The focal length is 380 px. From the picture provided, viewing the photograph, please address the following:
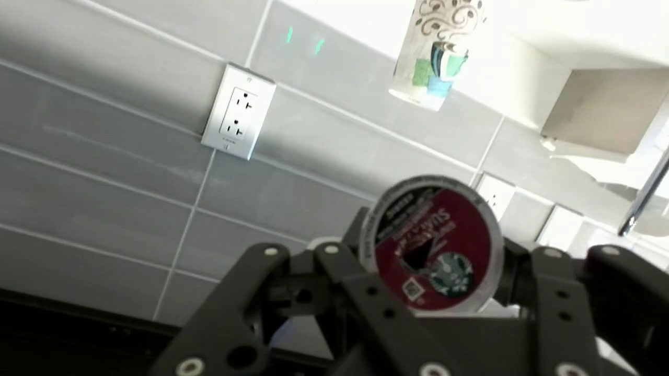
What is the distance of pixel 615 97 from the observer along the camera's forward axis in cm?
53.5

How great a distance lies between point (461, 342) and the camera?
8.6cm

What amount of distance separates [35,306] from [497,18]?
2.497ft

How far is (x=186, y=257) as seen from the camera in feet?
1.875

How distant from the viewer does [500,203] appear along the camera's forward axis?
26.18 inches

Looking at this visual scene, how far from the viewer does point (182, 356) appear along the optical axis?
8.0cm

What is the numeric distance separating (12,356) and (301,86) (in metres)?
0.511

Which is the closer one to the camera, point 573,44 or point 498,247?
point 498,247

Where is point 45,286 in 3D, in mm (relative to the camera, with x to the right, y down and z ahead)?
(-410, 136, 540)

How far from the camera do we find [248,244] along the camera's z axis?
0.587 meters

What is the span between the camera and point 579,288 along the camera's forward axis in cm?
9.4

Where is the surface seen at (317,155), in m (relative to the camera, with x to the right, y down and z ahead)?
(-0.030, -0.052, 0.574)

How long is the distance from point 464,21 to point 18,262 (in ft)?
2.095

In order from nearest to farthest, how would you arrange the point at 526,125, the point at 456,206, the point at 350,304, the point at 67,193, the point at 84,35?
the point at 350,304, the point at 456,206, the point at 84,35, the point at 67,193, the point at 526,125

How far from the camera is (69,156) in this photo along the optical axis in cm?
50.1

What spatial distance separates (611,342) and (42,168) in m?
0.608

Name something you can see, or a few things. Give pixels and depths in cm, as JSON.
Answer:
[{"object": "single-serve coffee pod", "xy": [470, 230], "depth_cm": 14.0}]

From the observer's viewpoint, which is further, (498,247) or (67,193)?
(67,193)
